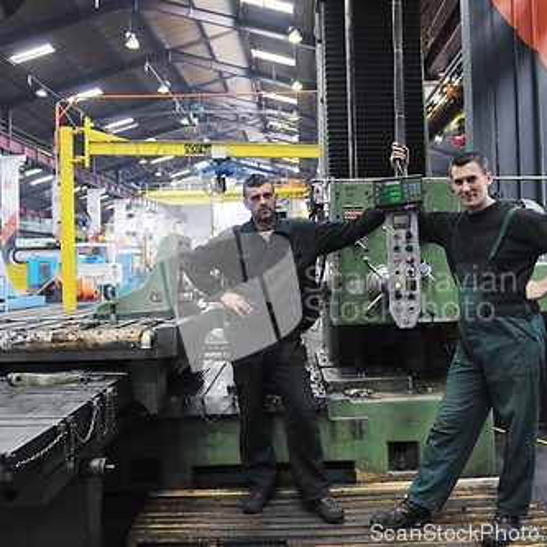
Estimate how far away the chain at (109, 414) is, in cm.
168.8
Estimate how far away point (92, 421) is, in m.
1.567
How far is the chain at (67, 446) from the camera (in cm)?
139.0
